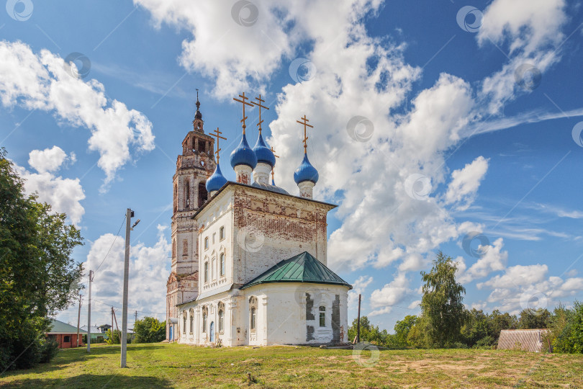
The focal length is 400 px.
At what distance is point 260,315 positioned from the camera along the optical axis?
24625 mm

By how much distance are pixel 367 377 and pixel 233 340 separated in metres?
16.9

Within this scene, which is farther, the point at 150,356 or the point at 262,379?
the point at 150,356

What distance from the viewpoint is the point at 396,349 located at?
68.6 ft

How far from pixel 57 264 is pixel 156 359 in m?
6.91

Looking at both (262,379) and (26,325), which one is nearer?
(262,379)

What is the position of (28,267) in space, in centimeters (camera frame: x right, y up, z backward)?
(-901, -250, -1383)

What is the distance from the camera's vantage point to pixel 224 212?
3036 cm

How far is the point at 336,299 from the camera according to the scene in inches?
969

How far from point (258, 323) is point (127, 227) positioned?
1139 centimetres

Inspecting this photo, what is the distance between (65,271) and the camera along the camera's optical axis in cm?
2438

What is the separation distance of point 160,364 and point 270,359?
4.67 meters

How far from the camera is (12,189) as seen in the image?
1367 centimetres

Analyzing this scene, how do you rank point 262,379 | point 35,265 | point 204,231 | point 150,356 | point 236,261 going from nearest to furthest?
point 262,379, point 35,265, point 150,356, point 236,261, point 204,231

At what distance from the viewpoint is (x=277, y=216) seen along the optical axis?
30.1 metres

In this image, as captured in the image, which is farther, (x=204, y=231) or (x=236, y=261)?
(x=204, y=231)

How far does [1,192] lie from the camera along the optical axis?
521 inches

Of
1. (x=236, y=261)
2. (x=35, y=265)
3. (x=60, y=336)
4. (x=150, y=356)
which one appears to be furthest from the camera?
(x=60, y=336)

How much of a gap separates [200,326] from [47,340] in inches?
486

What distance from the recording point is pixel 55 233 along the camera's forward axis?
24.5m

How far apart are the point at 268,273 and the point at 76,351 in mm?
22132

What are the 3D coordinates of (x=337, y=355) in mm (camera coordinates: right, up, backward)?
(1941, -6727, -16891)

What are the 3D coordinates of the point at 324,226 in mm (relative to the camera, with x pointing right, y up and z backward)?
(2622, -2565, -32344)
